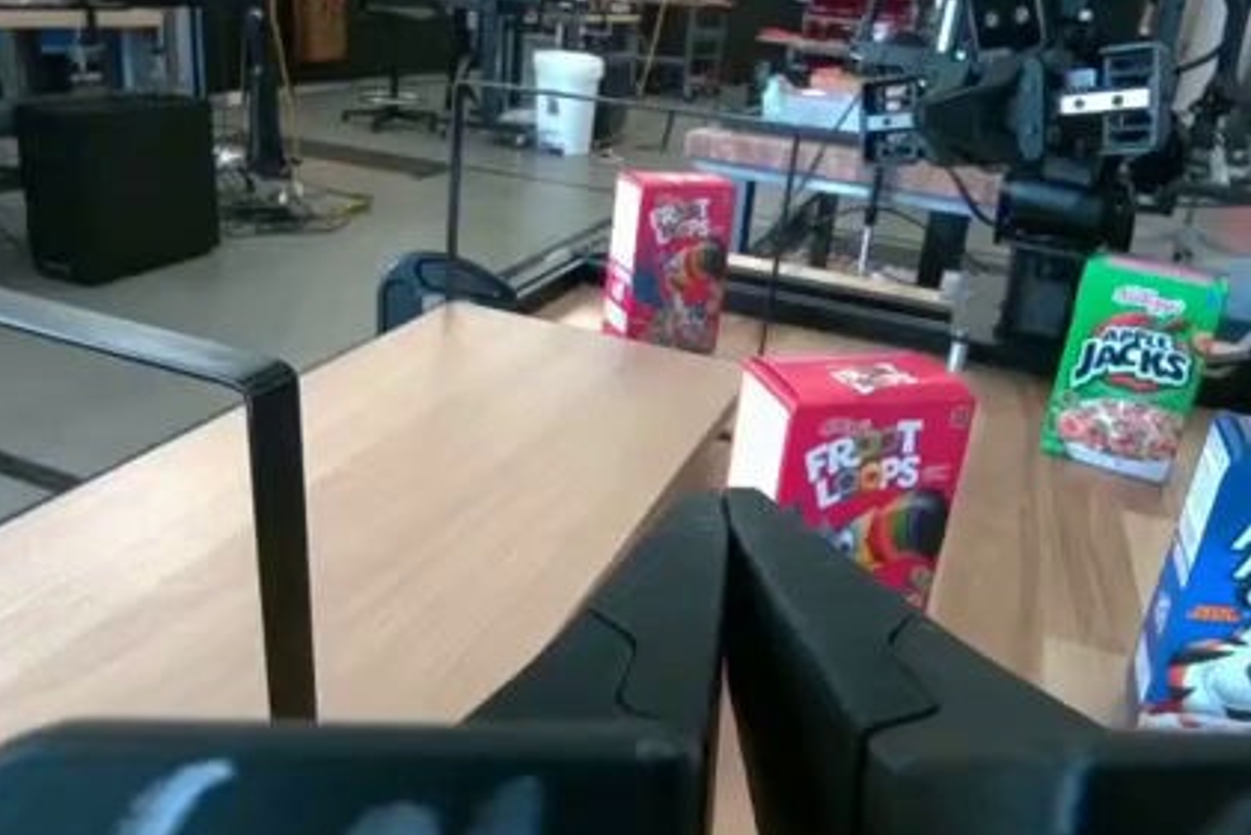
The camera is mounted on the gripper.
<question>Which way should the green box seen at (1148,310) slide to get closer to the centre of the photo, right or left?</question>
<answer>left</answer>
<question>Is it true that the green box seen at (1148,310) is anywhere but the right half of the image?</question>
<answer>no</answer>
